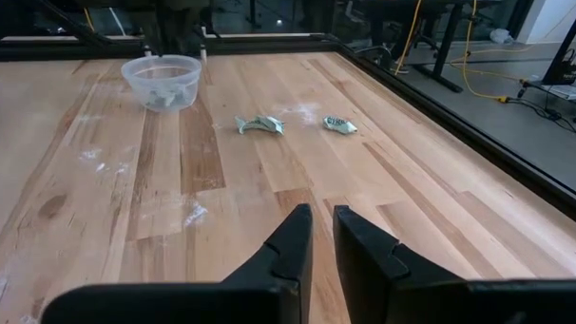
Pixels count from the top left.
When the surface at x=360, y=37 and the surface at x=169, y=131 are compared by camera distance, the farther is the surface at x=360, y=37.
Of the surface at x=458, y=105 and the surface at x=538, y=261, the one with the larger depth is the surface at x=458, y=105.
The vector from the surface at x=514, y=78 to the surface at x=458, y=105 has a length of 121 cm.
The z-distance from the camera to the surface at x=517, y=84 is 304 cm.
